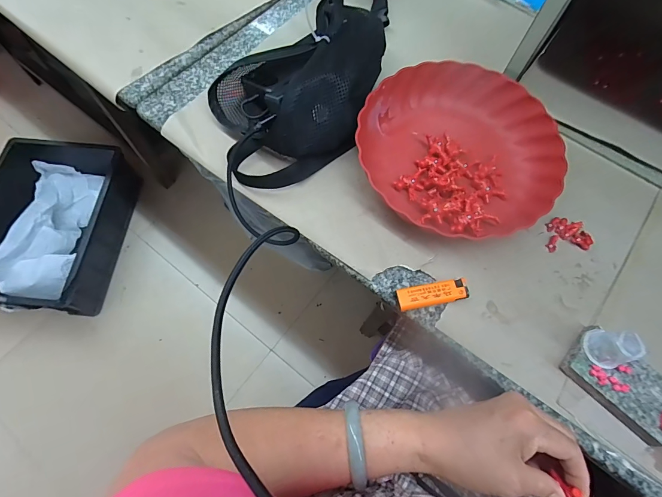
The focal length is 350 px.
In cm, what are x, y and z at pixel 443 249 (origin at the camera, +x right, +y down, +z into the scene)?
(13.3, 0.1, 40.6)

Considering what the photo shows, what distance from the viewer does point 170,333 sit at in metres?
1.074

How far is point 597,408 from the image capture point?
353mm

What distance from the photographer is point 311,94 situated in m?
0.396

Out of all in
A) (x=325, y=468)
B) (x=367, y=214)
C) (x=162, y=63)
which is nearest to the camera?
(x=325, y=468)

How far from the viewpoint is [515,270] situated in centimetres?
40.5

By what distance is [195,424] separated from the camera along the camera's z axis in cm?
28.5

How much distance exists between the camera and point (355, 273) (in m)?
0.396

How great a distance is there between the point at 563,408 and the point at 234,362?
895 millimetres

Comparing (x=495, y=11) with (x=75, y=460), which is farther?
(x=75, y=460)

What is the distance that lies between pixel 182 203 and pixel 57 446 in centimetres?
81.9

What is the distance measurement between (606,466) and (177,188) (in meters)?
1.354

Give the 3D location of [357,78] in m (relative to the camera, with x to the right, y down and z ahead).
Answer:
(0.032, -0.207, 0.420)

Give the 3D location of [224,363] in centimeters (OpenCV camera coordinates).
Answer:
(-32.2, 34.8, 104.3)

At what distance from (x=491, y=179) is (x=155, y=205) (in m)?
1.193

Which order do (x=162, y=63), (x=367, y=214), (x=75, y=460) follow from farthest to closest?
(x=75, y=460) → (x=162, y=63) → (x=367, y=214)

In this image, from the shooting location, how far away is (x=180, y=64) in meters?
0.514

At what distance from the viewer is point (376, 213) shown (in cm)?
42.8

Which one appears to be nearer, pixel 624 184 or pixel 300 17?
pixel 624 184

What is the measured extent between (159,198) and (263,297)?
0.555 m

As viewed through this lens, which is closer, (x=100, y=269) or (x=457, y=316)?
(x=457, y=316)

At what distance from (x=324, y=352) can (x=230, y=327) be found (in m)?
0.306

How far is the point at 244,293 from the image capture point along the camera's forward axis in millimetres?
1160
